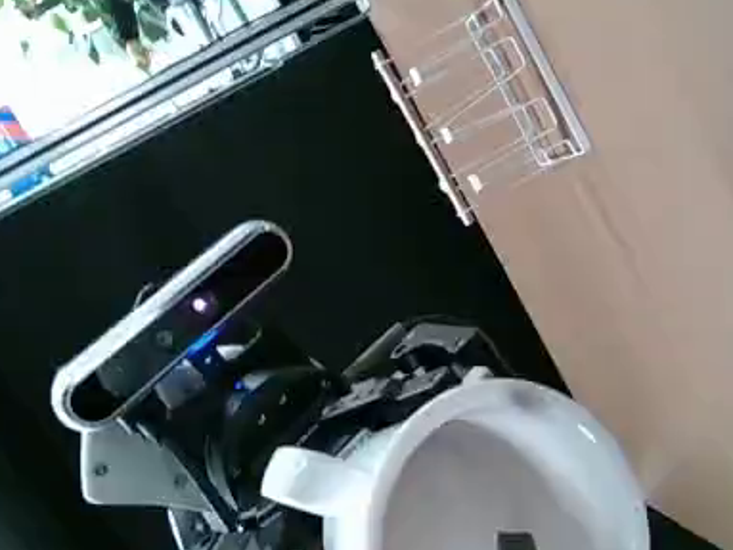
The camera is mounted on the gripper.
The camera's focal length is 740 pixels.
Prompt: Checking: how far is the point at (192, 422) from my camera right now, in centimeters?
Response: 29 centimeters.

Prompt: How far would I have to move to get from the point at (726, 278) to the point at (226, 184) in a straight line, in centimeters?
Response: About 89 centimeters, straight-line.

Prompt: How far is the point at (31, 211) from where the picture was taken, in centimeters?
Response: Close to 132 centimeters.

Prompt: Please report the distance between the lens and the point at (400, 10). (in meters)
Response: Roughly 1.24 meters from the viewpoint.

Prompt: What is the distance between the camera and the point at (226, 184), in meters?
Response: Around 1.39 meters.

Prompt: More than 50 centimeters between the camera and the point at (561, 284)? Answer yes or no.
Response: yes

